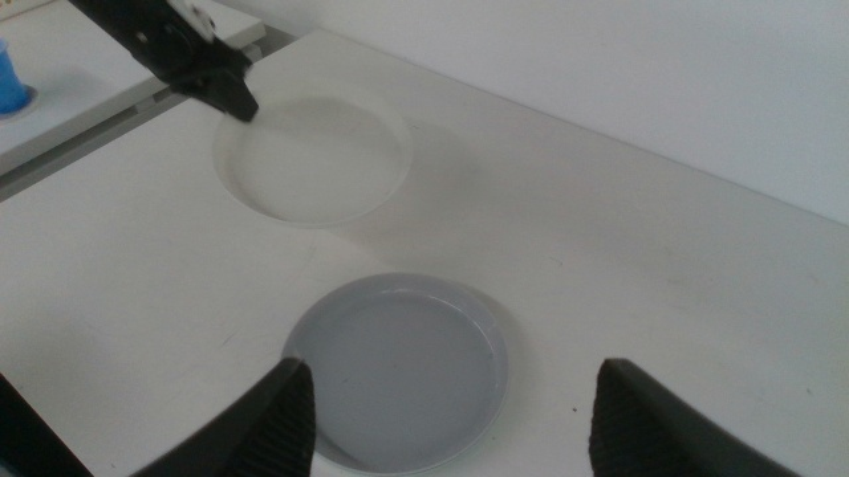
Is the tool tip left of the grey bowl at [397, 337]? Answer in JSON.
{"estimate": false}
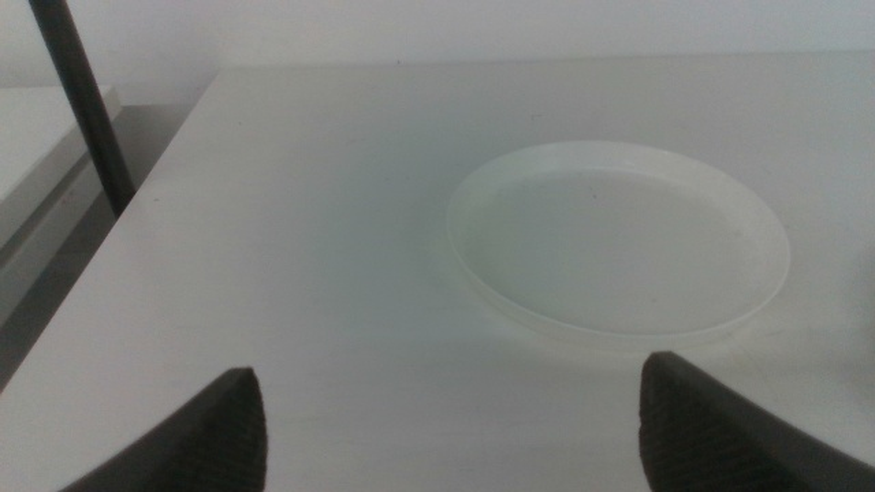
Is the tool tip left of the white dish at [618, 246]? Answer in JSON.
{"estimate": true}
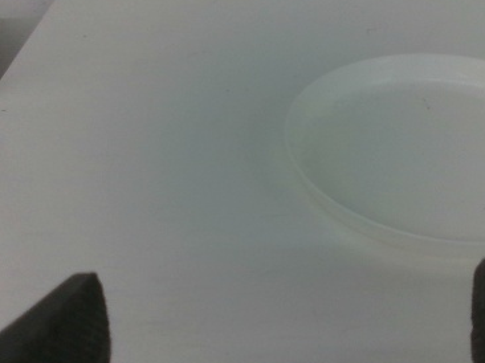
Is the tool tip left of the white bowl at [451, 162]? Answer in JSON.
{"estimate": true}
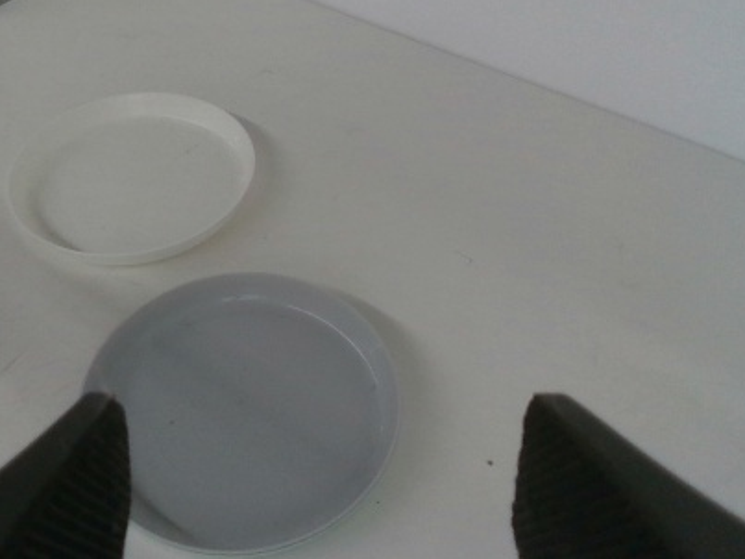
Is the tool tip left of the grey dish at [244, 408]? Answer in JSON.
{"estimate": false}
